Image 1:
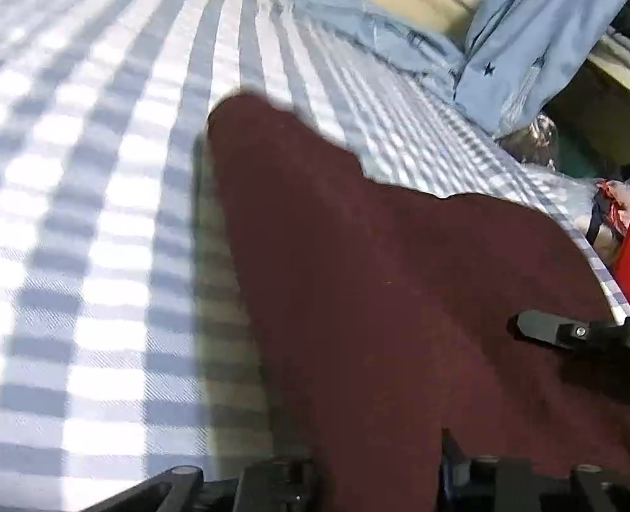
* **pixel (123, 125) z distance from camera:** 309 mm
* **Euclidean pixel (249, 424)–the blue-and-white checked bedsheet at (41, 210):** 165 mm
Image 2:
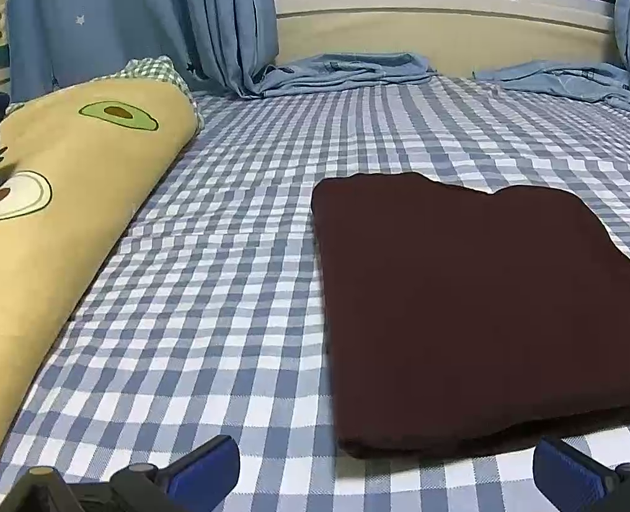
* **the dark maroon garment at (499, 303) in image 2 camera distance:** 310 mm
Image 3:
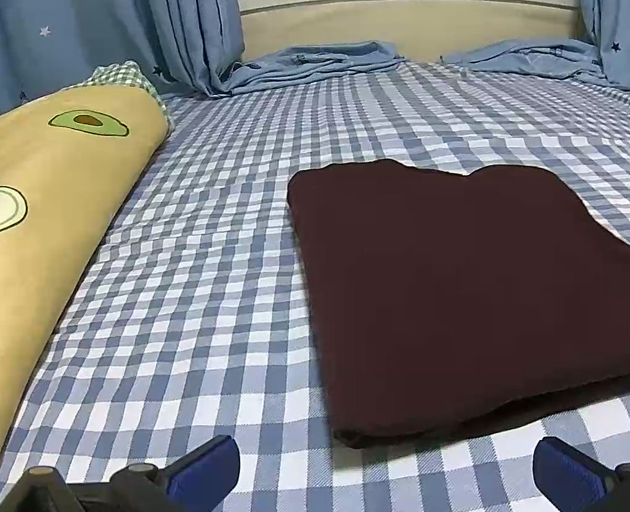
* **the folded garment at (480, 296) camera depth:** 301 mm
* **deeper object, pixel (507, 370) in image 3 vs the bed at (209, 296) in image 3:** The bed at (209, 296) in image 3
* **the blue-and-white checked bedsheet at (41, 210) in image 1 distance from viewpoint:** 226 mm
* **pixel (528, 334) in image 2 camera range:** 278 mm
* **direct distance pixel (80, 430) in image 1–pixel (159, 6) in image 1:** 576 mm
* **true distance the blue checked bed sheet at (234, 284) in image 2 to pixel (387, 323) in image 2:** 181 mm
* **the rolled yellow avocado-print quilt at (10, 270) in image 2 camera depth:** 353 mm
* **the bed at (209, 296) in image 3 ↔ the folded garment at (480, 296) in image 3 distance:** 235 mm
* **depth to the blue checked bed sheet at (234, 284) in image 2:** 428 mm
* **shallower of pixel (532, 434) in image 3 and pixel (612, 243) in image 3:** Pixel (532, 434) in image 3
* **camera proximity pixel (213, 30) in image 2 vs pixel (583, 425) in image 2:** Pixel (583, 425) in image 2
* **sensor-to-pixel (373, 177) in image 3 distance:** 487 mm
